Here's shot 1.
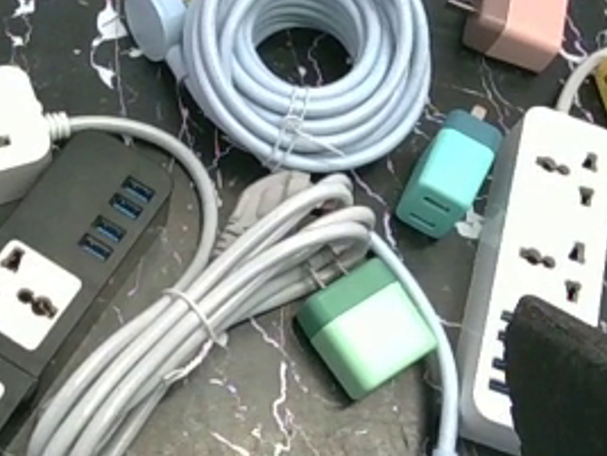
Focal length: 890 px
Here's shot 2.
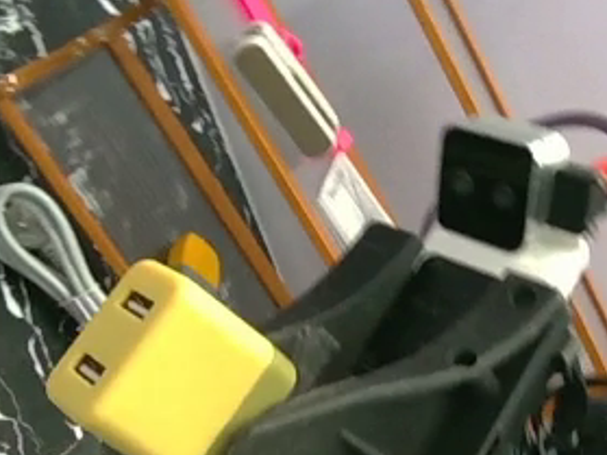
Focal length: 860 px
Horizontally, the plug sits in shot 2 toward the left.
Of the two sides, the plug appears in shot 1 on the right.
